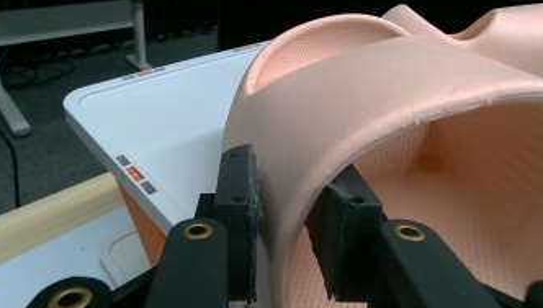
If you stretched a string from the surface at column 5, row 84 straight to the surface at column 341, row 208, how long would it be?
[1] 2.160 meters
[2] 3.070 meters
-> 1
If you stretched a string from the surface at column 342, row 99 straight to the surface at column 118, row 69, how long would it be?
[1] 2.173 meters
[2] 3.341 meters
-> 1
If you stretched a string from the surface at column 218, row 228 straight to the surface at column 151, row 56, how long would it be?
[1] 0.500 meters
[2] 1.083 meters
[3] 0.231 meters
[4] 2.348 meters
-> 4
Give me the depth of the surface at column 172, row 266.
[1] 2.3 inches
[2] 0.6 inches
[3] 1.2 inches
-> 1
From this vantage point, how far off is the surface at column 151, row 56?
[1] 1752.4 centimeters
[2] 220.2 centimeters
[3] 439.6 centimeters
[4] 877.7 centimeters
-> 2
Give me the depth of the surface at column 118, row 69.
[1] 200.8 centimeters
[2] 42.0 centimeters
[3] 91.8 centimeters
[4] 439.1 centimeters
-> 1
